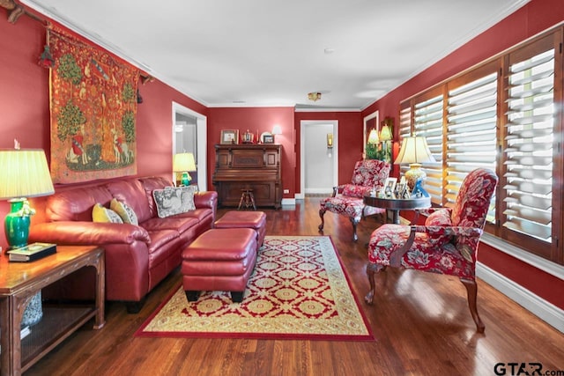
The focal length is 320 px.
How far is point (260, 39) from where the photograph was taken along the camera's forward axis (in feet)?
11.1

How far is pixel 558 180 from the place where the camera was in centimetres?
215

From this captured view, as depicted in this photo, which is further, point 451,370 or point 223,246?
point 223,246

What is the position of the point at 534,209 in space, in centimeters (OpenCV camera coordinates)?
(188, 16, 237)

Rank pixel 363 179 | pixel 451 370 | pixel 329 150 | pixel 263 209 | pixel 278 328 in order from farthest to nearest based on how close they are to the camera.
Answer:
pixel 329 150, pixel 263 209, pixel 363 179, pixel 278 328, pixel 451 370

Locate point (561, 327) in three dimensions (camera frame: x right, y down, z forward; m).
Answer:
(1.83, 0.91, 2.08)

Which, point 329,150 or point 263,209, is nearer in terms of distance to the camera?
point 263,209

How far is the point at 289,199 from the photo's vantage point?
25.2 ft

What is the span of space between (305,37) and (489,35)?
1.73 meters

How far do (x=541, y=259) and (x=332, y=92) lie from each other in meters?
4.51

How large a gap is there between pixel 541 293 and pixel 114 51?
4.64 meters

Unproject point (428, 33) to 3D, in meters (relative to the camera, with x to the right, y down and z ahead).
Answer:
(1.50, -1.57, 3.24)

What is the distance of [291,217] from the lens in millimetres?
6102

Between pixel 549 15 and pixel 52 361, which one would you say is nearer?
pixel 52 361

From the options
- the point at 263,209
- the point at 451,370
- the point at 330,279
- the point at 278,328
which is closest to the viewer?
the point at 451,370

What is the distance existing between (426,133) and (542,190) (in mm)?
2088

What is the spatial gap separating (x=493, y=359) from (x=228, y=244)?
1.86 m

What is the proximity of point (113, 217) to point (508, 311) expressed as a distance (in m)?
3.20

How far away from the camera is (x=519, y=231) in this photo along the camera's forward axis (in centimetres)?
252

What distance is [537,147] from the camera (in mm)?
2346

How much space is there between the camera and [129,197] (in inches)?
134

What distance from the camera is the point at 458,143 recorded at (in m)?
3.43

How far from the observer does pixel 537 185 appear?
92.2 inches
